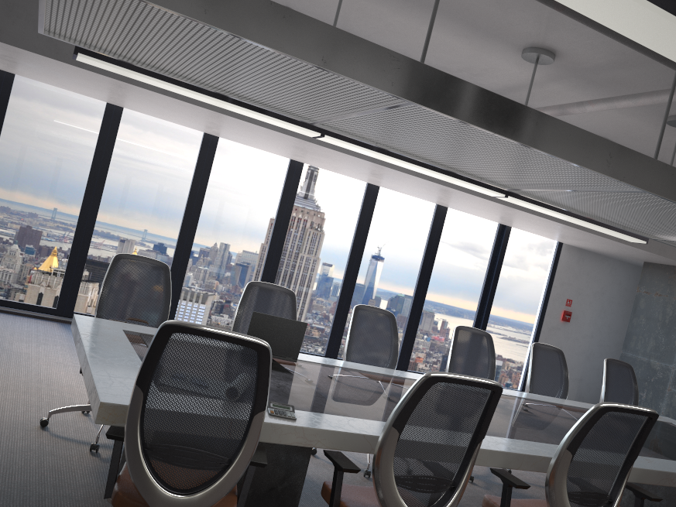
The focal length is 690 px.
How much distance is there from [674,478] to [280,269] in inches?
231

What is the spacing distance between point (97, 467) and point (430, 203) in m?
6.74

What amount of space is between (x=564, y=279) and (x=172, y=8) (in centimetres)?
919

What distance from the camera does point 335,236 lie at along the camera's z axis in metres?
9.27

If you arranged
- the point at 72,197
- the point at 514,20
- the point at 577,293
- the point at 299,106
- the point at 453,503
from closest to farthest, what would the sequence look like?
the point at 453,503, the point at 299,106, the point at 514,20, the point at 72,197, the point at 577,293

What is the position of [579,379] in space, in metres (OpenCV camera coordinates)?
(3.98, 2.08, 11.16)

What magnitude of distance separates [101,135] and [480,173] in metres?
4.90

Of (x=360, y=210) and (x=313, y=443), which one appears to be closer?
(x=313, y=443)

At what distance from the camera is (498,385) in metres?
2.78

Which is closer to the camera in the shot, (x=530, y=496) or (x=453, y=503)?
(x=453, y=503)

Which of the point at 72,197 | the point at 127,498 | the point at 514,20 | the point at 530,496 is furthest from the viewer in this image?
the point at 72,197

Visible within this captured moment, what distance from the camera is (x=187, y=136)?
329 inches

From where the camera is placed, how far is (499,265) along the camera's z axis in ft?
33.8

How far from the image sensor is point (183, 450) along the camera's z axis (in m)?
2.53

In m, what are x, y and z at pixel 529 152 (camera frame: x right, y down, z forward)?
(1.06, -0.56, 3.78)

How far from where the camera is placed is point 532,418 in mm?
4623

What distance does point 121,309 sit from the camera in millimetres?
4706

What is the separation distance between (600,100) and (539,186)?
44.1 inches

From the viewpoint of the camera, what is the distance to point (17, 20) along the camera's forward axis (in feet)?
19.0

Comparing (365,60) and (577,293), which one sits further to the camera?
(577,293)

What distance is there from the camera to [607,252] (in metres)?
10.4

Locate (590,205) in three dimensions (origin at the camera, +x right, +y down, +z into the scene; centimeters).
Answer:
(187, -36, 504)

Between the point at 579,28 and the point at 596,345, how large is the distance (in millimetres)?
7827
